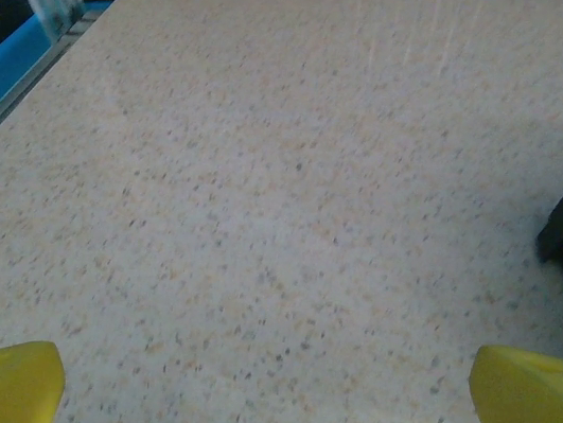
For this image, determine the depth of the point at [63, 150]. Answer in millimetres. 270 millimetres
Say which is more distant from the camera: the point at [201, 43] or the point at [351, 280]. the point at [201, 43]
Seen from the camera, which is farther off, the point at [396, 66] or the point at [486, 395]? the point at [396, 66]
